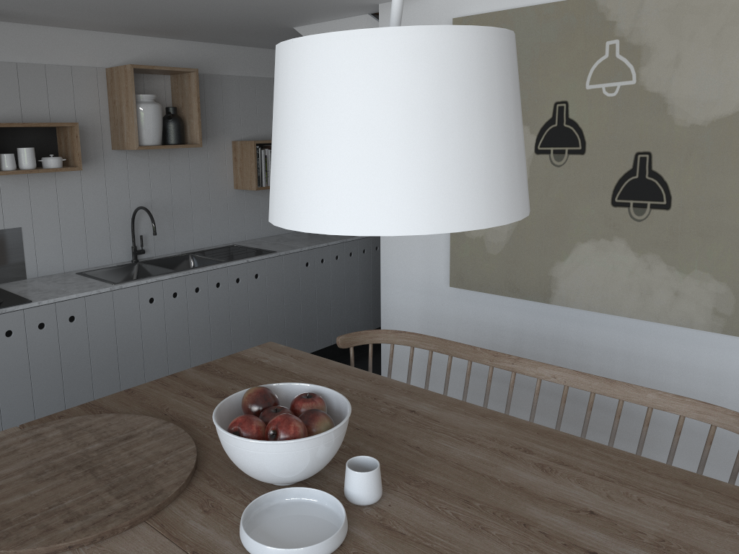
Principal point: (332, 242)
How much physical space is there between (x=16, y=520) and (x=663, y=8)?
97.0 inches

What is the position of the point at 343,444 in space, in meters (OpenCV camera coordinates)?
(0.03, 0.51, 1.62)

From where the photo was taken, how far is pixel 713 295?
2.26 metres

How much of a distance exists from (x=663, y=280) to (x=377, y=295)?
284 centimetres

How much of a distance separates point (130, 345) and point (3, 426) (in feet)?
2.35

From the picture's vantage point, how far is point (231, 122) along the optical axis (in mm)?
4539

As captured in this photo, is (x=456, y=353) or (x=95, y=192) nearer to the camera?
(x=456, y=353)

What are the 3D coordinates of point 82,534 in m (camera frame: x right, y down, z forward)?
(-0.49, 0.57, 1.25)

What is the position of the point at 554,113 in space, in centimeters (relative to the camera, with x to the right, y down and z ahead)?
(89, -52, 256)

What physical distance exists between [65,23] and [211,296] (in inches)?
68.2

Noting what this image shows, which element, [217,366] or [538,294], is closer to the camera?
[217,366]

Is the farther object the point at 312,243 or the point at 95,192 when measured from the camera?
the point at 312,243

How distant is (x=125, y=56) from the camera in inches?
154

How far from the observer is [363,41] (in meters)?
0.89

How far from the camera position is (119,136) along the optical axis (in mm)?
3819

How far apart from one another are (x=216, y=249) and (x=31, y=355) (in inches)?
61.2

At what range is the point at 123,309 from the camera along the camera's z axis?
344cm

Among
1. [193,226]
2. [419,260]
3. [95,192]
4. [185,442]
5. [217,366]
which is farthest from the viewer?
[193,226]

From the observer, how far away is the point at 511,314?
289cm

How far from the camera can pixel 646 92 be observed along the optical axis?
232 cm

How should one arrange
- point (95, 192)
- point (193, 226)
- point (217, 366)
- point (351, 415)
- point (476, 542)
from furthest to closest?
point (193, 226), point (95, 192), point (217, 366), point (351, 415), point (476, 542)

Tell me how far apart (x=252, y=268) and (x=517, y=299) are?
5.96ft

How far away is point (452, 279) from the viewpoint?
9.87 ft
